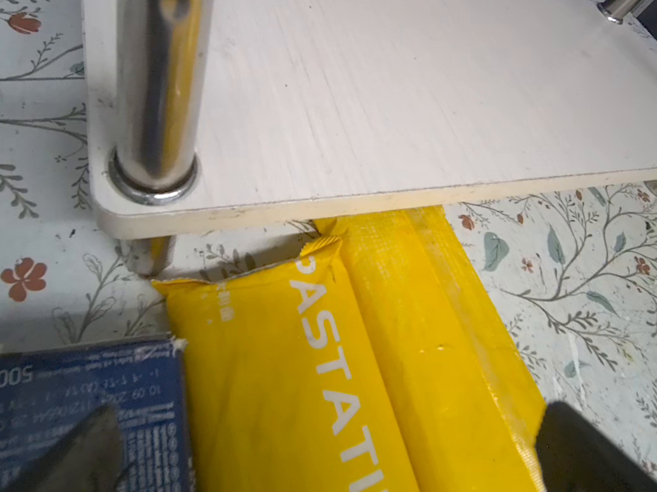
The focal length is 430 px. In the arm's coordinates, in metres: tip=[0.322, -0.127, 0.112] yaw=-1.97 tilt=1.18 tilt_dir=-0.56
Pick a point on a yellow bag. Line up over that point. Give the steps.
Yellow bag: at (301, 461)
Going straight down, the gripper lands at: (256, 471)
Gap right in the picture ≈ 0.016 m
Gap up in the picture ≈ 0.003 m
Picture right, in the arm's axes = (cos(yaw), sin(yaw)) = (cos(-1.97), sin(-1.97)) = (-0.389, -0.921)
Picture up, in the arm's axes = (-sin(yaw), cos(yaw)) = (0.921, -0.389)
Move = gap right * picture right + gap up * picture up = 0.016 * (-0.389, -0.921) + 0.003 * (0.921, -0.389) = (-0.003, -0.016) m
Goal = tip + move = (0.322, -0.127) + (-0.003, -0.016) = (0.319, -0.143) m
Distance to move = sqrt((-0.003)^2 + (-0.016)^2) = 0.016 m
Already lined up (within 0.02 m)? 0.016 < 0.02, so yes
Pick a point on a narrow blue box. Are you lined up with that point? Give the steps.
Narrow blue box: at (6, 403)
Going straight down, the gripper lands at: (256, 471)
Gap right in the picture ≈ -0.080 m
Gap up in the picture ≈ 0.012 m
Picture right, in the arm's axes = (cos(yaw), sin(yaw)) = (cos(-1.97), sin(-1.97)) = (-0.389, -0.921)
Picture up, in the arm's axes = (-sin(yaw), cos(yaw)) = (0.921, -0.389)
Move = gap right * picture right + gap up * picture up = -0.080 * (-0.389, -0.921) + 0.012 * (0.921, -0.389) = (0.042, 0.069) m
Goal = tip + move = (0.322, -0.127) + (0.042, 0.069) = (0.364, -0.058) m
Distance to move = sqrt(0.042^2 + 0.069^2) = 0.081 m
Lined up (within 0.02 m)? 0.081 >= 0.02, so no
